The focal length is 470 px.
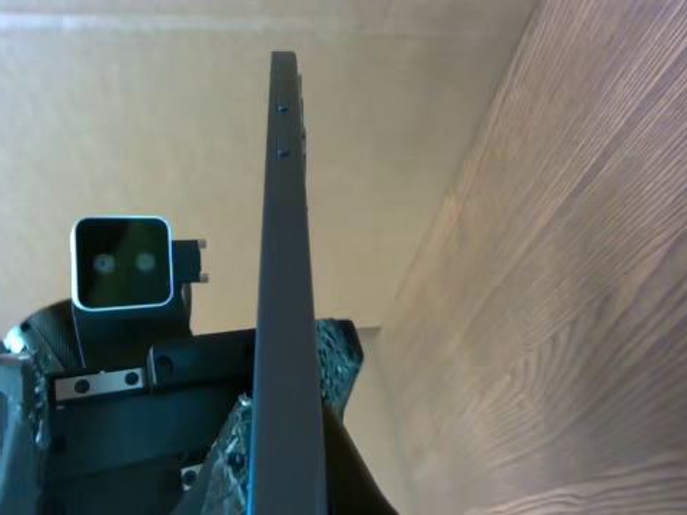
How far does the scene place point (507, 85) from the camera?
0.513 meters

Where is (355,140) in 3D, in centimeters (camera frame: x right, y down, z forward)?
(1.3, -13.9, 55.8)

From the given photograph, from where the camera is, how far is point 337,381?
0.160m

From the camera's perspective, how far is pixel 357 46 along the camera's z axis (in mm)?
454

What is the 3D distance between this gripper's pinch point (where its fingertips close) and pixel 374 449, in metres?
0.949

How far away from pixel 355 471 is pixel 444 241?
0.642 m

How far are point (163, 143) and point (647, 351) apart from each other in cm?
49.3

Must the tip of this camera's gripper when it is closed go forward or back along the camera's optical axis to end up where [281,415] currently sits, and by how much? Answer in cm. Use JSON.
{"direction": "back", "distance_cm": 2.9}

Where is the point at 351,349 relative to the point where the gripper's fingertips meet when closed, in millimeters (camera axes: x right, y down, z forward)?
(12, -3, 62)

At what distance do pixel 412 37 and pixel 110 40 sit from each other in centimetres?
28.4

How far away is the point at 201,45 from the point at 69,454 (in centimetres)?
37.5

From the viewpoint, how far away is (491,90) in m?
0.531

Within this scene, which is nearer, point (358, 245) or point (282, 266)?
point (282, 266)

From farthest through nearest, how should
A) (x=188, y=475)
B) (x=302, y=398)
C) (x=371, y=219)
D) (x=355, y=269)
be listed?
(x=355, y=269) > (x=371, y=219) > (x=188, y=475) > (x=302, y=398)

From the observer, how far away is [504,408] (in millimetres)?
568

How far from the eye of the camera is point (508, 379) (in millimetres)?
556

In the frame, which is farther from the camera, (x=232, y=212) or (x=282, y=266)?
(x=232, y=212)

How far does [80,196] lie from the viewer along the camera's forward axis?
54.8 cm

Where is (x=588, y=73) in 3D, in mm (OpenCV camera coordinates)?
(202, -153, 403)

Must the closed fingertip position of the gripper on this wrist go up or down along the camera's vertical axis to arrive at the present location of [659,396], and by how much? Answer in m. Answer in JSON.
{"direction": "down", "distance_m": 0.068}

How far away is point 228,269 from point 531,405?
0.468 m

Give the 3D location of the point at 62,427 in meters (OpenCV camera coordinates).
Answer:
(-0.110, 0.066, 0.171)

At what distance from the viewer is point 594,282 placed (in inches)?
16.39

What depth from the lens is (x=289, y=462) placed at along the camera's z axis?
0.061m

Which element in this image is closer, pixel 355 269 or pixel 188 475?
pixel 188 475

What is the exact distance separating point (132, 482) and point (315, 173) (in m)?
0.471

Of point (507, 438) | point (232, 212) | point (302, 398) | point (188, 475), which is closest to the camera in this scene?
point (302, 398)
